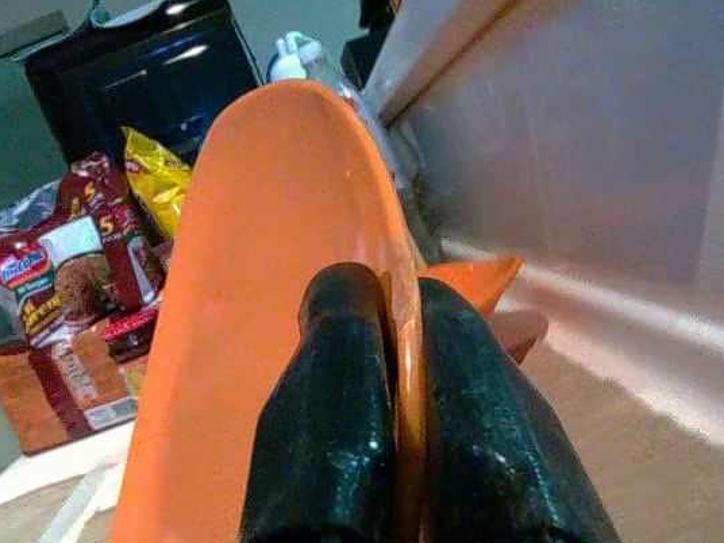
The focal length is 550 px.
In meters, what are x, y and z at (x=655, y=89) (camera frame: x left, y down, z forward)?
(-0.106, -0.065, 0.197)

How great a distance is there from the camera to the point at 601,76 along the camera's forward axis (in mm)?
224

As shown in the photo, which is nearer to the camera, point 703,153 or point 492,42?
point 703,153

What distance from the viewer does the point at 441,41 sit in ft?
1.022

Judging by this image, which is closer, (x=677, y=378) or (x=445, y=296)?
(x=445, y=296)

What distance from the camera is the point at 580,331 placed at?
1.096ft

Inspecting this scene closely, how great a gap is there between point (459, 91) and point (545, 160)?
11.4cm

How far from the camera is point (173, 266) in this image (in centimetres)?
25.5

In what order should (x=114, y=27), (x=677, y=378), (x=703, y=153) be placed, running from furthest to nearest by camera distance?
1. (x=114, y=27)
2. (x=677, y=378)
3. (x=703, y=153)

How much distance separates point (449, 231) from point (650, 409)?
0.416m

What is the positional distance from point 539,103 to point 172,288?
210 mm

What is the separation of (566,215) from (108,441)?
19.66 inches

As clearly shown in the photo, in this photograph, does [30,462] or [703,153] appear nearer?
[703,153]

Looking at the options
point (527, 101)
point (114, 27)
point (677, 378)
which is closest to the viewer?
point (677, 378)

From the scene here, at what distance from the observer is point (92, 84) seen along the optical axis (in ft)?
2.304

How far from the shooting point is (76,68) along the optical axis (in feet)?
2.288

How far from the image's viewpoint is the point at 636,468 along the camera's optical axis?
0.734ft

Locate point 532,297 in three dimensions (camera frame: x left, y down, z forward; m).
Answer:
(-0.126, 0.019, 0.407)

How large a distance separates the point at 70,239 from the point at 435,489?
1.945ft

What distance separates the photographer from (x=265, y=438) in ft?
0.203

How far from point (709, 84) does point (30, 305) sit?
24.89 inches

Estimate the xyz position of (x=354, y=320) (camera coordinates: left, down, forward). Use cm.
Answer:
(0.1, 0.6, 7.1)

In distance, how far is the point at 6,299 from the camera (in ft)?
1.958
